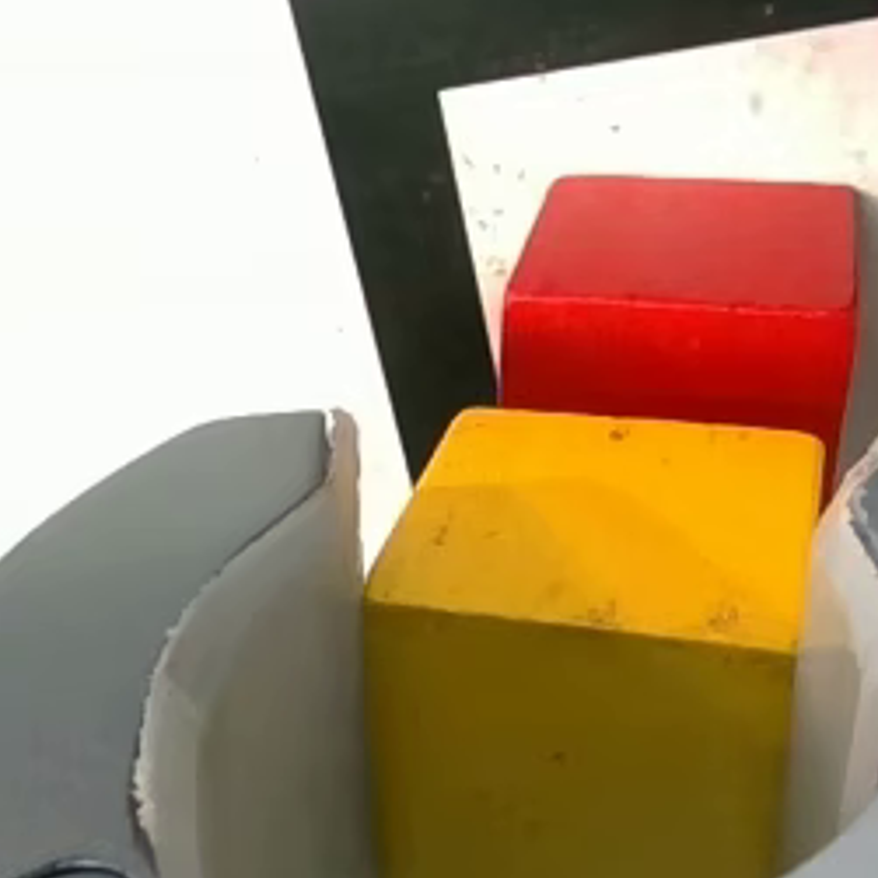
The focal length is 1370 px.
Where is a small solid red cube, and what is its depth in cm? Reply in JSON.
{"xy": [669, 295], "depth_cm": 15.3}
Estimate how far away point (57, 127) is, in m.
0.207
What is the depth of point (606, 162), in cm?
18.7
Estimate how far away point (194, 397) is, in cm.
22.9
